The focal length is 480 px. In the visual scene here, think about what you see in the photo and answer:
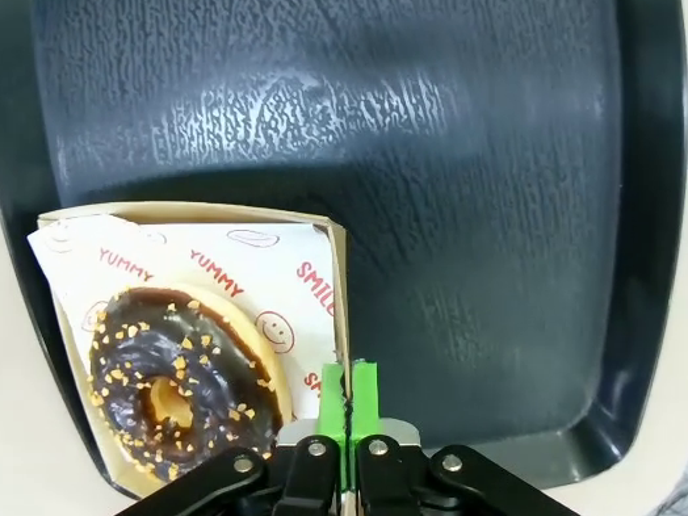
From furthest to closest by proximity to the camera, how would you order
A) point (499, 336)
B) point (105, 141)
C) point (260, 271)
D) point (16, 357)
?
point (16, 357)
point (499, 336)
point (105, 141)
point (260, 271)

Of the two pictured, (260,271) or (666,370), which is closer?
(260,271)

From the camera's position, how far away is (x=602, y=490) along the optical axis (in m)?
0.26

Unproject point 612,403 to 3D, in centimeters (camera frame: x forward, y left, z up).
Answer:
(21.1, -13.8, -7.5)

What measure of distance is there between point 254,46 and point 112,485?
8.70 inches

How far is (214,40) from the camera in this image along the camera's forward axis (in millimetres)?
165

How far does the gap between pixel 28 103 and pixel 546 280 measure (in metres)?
0.24

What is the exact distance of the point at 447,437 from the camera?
0.23m

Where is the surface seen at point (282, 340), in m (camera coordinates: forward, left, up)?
(0.163, 0.021, -0.029)

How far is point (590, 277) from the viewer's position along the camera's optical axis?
196 mm

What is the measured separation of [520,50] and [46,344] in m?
0.24

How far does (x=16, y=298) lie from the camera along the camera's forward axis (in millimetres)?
215

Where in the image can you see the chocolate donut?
[175, 378]

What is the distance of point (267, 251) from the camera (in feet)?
0.50

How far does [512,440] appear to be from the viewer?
230 mm

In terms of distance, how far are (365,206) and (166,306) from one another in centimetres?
8.5

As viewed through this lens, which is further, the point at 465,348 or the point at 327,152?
the point at 465,348

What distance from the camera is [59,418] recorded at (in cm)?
24.4
